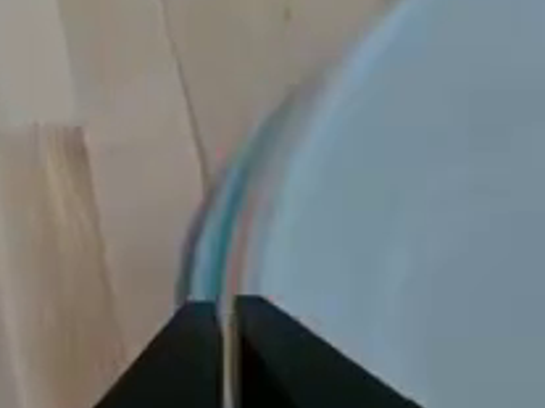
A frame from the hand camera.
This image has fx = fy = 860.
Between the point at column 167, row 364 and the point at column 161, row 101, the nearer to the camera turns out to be the point at column 167, row 364.
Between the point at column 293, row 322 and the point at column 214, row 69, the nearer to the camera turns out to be the point at column 293, row 322.
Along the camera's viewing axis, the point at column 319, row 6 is 365 millimeters out.
